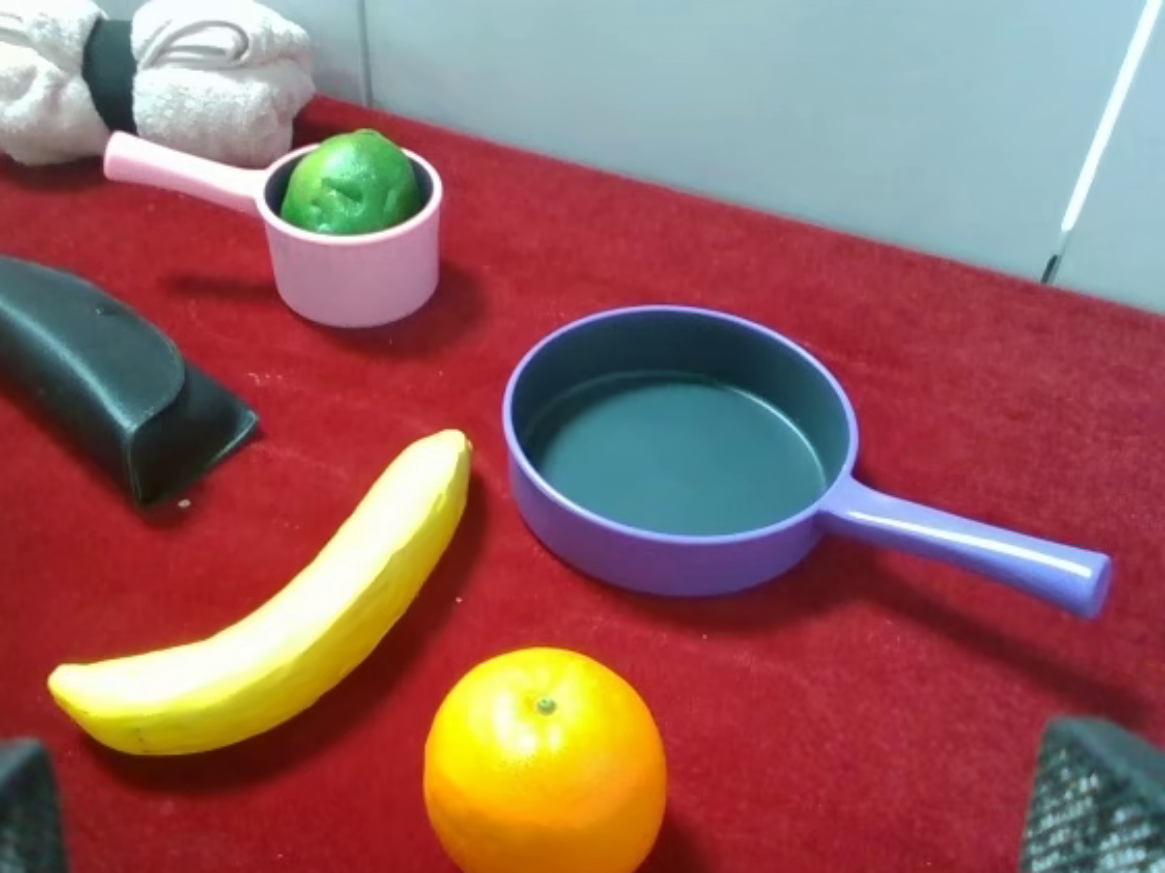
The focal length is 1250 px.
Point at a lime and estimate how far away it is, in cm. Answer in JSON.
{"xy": [351, 187], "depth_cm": 58.1}
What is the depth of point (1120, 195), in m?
0.626
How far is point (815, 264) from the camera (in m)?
0.659
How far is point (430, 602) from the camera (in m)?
0.493
